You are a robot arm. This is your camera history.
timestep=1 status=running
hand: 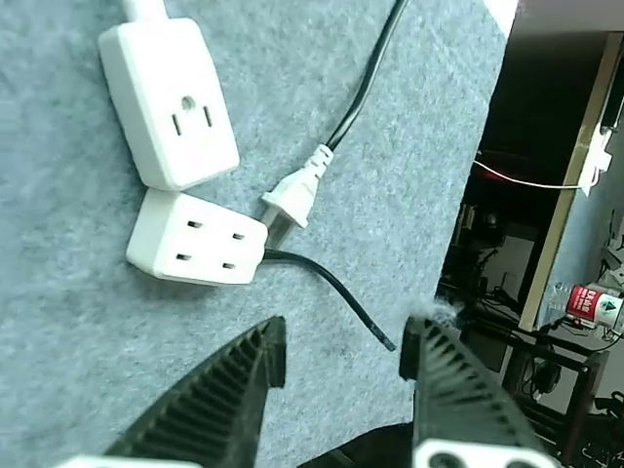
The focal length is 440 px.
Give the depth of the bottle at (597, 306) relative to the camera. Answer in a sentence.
The bottle at (597, 306) lies at roughly 107.3 centimeters from the camera.

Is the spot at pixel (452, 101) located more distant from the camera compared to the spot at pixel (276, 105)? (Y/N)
Y

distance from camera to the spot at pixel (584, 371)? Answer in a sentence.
Along the camera's viewing axis, the spot at pixel (584, 371) is 115.9 centimeters out.

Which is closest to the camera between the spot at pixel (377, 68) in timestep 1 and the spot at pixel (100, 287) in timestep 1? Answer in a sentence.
Depth-wise, of the spot at pixel (377, 68) in timestep 1 and the spot at pixel (100, 287) in timestep 1, the nearer is the spot at pixel (100, 287) in timestep 1.

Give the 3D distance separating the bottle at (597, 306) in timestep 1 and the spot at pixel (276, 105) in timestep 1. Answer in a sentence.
As the crow flies, the bottle at (597, 306) in timestep 1 to the spot at pixel (276, 105) in timestep 1 is 112.7 centimeters.

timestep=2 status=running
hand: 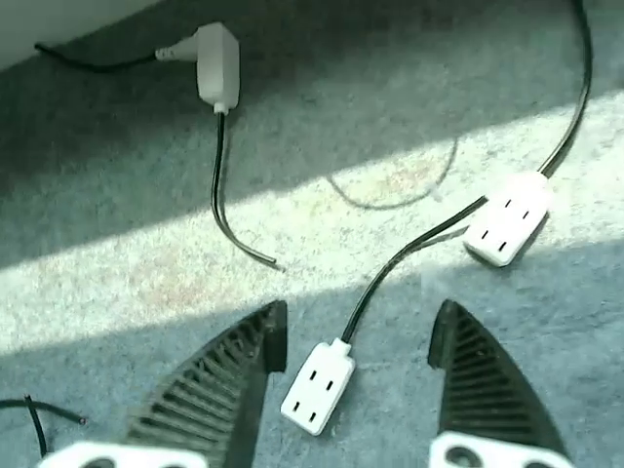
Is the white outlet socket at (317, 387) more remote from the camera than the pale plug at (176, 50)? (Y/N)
N

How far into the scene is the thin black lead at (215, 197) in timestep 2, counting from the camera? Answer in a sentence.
The camera is separated from the thin black lead at (215, 197) in timestep 2 by 32.4 centimeters.

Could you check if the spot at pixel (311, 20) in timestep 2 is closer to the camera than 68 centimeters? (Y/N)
Y

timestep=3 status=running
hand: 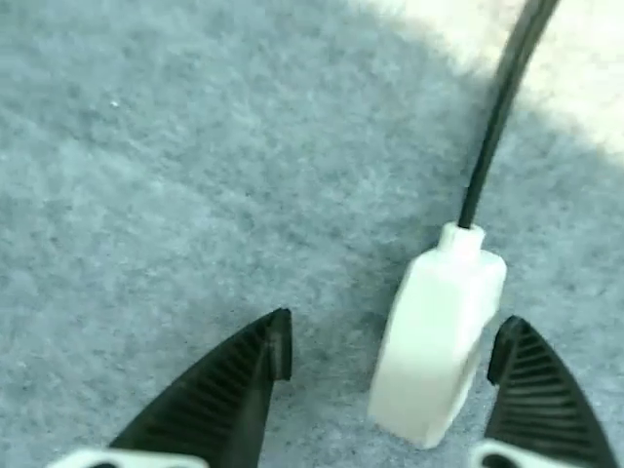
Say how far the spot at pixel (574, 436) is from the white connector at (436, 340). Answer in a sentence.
The straight-line distance between the spot at pixel (574, 436) and the white connector at (436, 340) is 4.1 centimeters.

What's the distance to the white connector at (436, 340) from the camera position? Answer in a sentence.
From the viewpoint of this photo, the white connector at (436, 340) is 11.4 centimeters away.

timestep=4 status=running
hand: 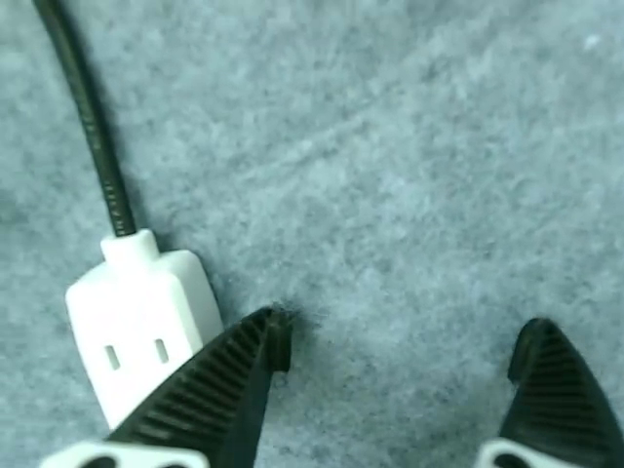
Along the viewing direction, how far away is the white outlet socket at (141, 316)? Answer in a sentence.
The z-distance from the camera to the white outlet socket at (141, 316) is 10.5 centimeters.

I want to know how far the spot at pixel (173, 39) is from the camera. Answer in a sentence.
The scene depth at the spot at pixel (173, 39) is 9.4 centimeters.

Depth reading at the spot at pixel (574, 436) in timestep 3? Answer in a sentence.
Along the camera's viewing axis, the spot at pixel (574, 436) in timestep 3 is 7.7 centimeters out.

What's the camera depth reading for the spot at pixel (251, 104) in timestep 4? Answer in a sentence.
The distance between the lens and the spot at pixel (251, 104) in timestep 4 is 9.9 centimeters.

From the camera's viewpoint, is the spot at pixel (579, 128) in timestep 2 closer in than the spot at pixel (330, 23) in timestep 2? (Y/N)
Y

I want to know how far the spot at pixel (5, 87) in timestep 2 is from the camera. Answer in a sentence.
The range from the camera to the spot at pixel (5, 87) in timestep 2 is 39.0 centimeters.

